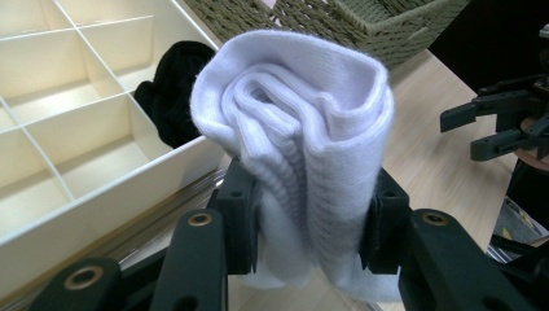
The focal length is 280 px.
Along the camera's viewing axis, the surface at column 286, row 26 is 0.249 m out.
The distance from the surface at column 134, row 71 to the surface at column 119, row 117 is 0.075 m.
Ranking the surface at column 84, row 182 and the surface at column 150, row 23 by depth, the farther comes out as the surface at column 150, row 23.
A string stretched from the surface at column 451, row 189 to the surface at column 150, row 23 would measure 0.362 m.
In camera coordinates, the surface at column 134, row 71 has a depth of 0.248 m.
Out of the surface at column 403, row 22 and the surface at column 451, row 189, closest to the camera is the surface at column 403, row 22.
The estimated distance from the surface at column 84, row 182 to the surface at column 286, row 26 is 0.202 m.
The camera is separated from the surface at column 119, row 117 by 0.193 m.
